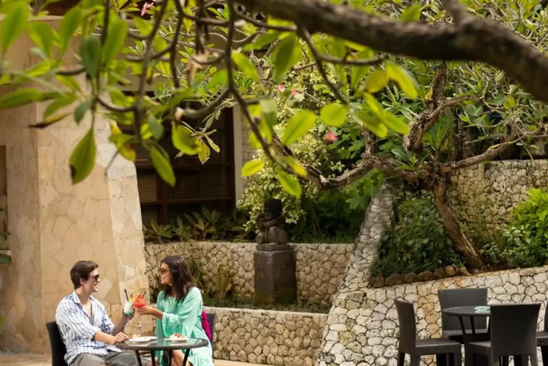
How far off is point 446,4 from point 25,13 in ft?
2.60

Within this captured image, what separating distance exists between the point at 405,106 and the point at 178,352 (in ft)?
13.4

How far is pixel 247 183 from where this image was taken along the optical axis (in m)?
16.1

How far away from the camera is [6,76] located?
2.30 m

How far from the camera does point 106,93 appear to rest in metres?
3.38

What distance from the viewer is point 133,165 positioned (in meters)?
12.9

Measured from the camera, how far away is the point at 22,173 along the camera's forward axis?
43.3 feet

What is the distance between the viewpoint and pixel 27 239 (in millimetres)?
13146

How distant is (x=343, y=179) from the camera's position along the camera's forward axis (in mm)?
11631

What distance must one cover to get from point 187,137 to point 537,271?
30.6 feet

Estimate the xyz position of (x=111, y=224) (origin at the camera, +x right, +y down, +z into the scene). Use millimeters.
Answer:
(-1706, 435, 12747)

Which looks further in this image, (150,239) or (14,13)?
(150,239)

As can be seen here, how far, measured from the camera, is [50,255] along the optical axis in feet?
42.3

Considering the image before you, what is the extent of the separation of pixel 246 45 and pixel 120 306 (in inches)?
381

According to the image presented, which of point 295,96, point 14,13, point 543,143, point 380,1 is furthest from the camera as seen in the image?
point 543,143

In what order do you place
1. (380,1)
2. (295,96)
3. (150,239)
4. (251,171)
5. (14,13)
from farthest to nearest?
(150,239) → (295,96) → (380,1) → (251,171) → (14,13)

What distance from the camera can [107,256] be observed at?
12746 millimetres

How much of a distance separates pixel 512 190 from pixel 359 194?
2157mm

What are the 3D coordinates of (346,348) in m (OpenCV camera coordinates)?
(0.70, 1.60, 11.66)

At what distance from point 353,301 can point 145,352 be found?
10.7 feet

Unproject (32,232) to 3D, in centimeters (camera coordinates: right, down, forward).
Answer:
(-258, 53, 1300)

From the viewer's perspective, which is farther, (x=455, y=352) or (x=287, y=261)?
(x=287, y=261)

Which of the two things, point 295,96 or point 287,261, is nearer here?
point 295,96
